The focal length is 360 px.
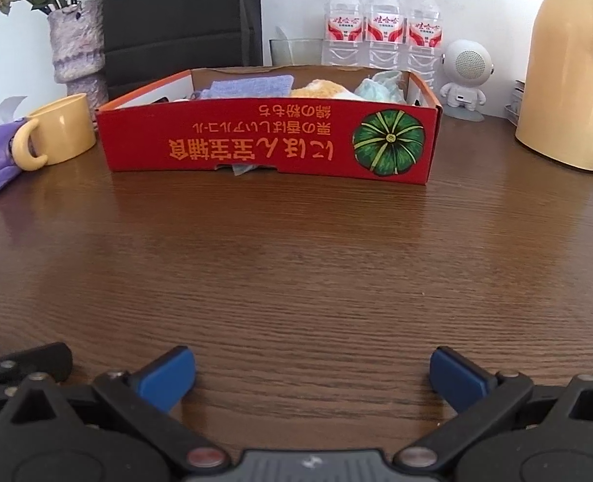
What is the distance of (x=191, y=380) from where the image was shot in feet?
0.42

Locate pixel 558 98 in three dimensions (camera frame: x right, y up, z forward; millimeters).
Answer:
(328, 190, 346)

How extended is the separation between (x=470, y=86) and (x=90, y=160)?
566mm

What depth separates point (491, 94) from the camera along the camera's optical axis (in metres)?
0.54

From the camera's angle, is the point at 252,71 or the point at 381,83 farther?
the point at 252,71

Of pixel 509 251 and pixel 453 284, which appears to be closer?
pixel 453 284

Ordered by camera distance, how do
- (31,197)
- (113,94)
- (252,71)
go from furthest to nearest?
(113,94), (252,71), (31,197)

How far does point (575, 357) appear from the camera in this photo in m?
0.14

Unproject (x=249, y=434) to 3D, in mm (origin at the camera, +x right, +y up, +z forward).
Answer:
(-19, -76, 127)

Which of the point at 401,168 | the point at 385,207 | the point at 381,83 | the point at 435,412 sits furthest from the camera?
the point at 381,83

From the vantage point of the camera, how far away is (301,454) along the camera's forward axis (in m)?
0.06

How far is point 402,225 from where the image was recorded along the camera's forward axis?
9.80 inches

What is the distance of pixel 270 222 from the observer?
254 millimetres

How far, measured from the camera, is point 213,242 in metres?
0.24

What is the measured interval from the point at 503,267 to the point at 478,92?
43.1cm

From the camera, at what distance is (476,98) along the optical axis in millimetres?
511

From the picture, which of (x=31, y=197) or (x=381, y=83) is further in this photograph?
(x=381, y=83)

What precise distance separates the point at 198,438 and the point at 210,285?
0.15 meters

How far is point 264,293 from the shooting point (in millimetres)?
196

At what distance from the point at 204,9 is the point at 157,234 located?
1.298 feet

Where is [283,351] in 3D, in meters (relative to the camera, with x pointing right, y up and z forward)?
(-0.006, -0.051, 0.162)

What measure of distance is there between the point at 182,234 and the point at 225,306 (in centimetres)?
8.2

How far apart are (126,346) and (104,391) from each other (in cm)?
10.0
